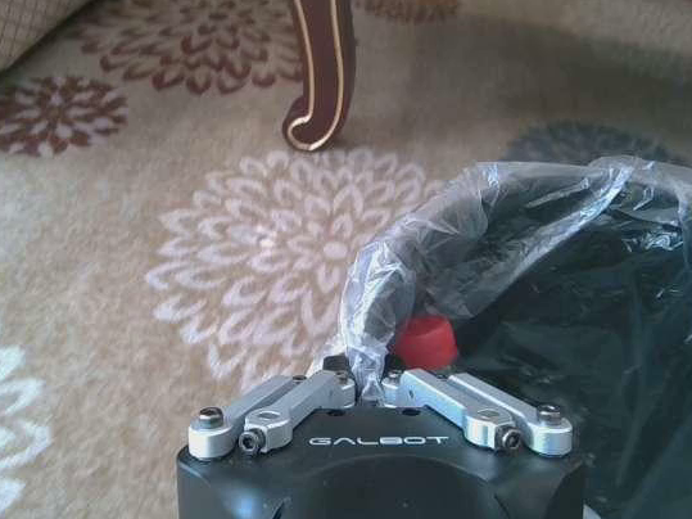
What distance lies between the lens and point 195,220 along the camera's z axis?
2.155 ft

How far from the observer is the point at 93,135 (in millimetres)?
744

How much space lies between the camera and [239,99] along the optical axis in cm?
84.8

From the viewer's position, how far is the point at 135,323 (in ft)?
1.794

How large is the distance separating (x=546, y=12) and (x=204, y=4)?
32.21 inches

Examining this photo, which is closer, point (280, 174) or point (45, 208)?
point (45, 208)

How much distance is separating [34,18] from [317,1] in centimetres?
50.2

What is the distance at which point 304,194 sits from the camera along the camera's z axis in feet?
2.343

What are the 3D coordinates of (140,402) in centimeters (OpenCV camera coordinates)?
(-20.1, 14.0, 49.0)

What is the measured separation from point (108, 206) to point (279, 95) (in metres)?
0.360

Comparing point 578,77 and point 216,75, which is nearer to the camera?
point 216,75

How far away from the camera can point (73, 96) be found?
79.9 cm

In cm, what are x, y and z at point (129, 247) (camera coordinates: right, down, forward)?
(-26.7, -1.5, 61.4)

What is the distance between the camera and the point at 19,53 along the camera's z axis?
77.6 centimetres

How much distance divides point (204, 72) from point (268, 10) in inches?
11.34

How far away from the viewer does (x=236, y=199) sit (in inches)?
27.20

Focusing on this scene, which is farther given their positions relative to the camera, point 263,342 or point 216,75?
point 216,75
